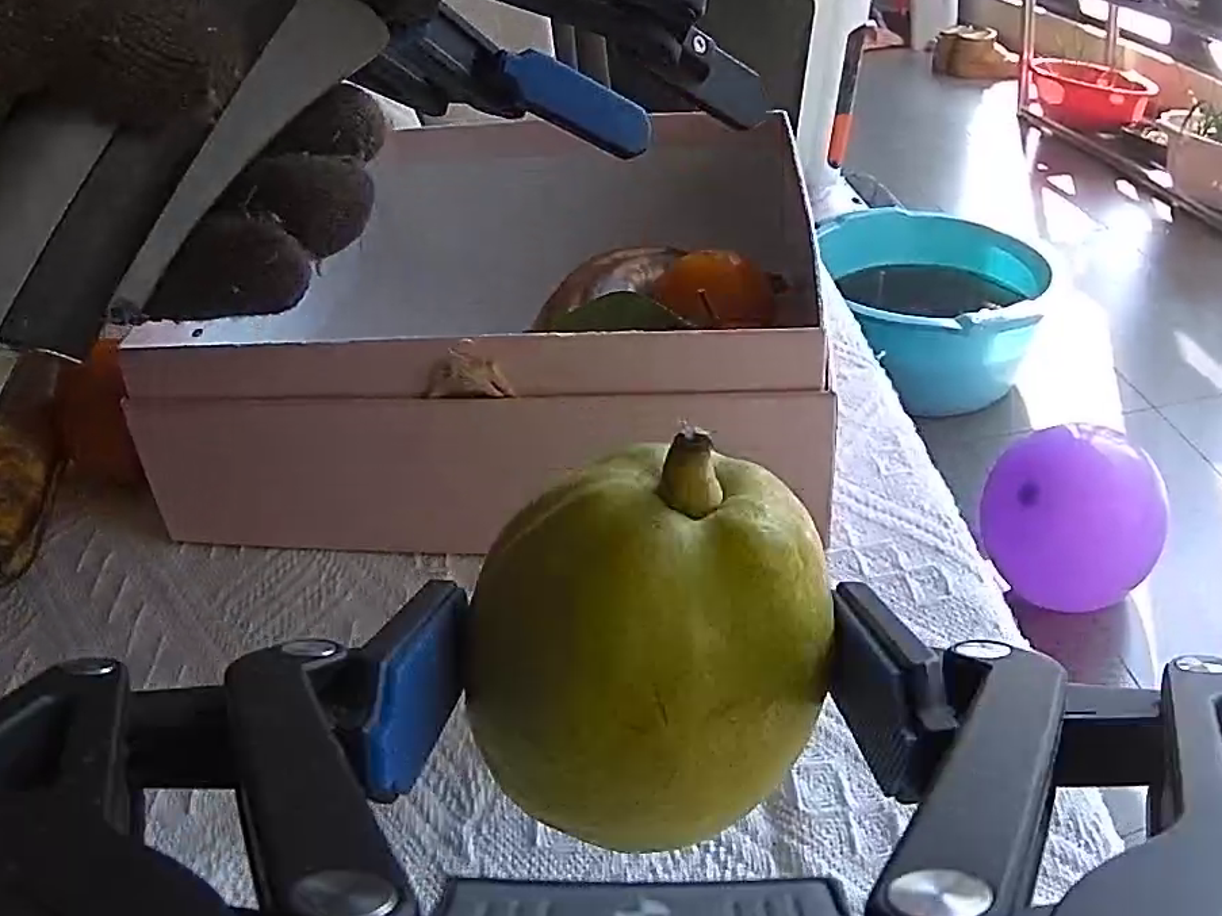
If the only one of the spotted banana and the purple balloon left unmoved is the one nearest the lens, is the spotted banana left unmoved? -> Yes
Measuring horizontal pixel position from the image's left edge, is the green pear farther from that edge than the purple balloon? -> No
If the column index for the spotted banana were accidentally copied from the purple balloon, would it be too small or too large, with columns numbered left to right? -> Too large
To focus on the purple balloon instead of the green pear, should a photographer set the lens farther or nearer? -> Farther
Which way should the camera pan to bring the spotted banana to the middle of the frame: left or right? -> Left
